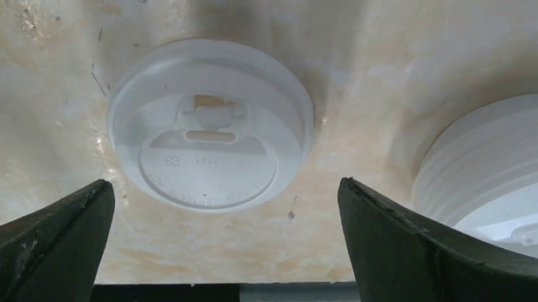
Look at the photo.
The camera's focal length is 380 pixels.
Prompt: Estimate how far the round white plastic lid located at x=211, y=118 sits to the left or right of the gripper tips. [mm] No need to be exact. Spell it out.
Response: five millimetres left

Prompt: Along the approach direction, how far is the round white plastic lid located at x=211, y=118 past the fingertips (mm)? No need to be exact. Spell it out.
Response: nineteen millimetres

